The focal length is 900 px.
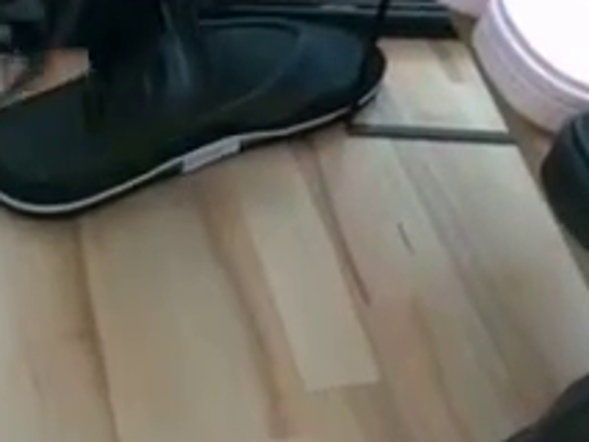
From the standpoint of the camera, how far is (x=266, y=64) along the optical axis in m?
0.566

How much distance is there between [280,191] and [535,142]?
0.211 m

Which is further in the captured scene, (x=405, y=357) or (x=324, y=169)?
(x=324, y=169)

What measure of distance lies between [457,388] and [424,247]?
102 mm

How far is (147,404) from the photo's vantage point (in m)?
0.412

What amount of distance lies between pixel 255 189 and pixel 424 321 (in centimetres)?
13.0

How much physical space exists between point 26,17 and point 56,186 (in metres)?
0.102

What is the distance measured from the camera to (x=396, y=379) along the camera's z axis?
450 mm

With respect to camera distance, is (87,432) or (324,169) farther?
(324,169)

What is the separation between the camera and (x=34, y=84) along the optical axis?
0.566 meters

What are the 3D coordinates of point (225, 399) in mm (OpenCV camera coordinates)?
(-32, 85, 423)

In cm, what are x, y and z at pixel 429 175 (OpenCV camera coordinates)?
(8.7, -2.8, 58.2)

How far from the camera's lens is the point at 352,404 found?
433mm

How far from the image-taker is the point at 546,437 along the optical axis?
40.3 cm

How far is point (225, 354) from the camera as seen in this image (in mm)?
443

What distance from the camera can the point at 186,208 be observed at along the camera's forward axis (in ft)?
1.693

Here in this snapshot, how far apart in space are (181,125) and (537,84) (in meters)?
0.227

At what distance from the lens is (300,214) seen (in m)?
0.532

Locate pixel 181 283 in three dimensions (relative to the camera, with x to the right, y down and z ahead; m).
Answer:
(-0.059, 0.033, 0.473)

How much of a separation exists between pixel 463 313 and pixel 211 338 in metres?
0.142

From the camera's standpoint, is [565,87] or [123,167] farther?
[123,167]

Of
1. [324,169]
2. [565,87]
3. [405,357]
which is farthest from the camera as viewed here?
[324,169]

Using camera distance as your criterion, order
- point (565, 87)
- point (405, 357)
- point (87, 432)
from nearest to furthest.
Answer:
1. point (565, 87)
2. point (87, 432)
3. point (405, 357)
